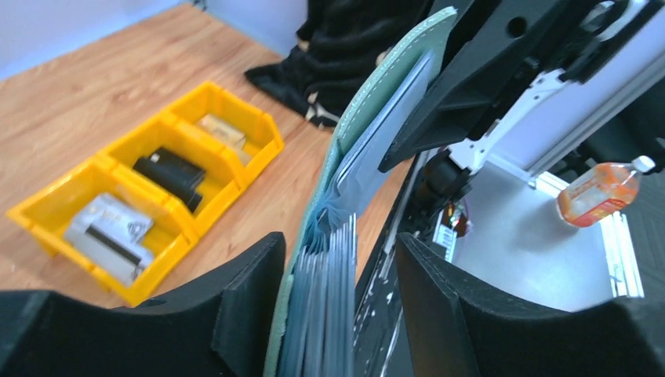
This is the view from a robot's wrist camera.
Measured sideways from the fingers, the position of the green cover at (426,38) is three centimetres to the right.
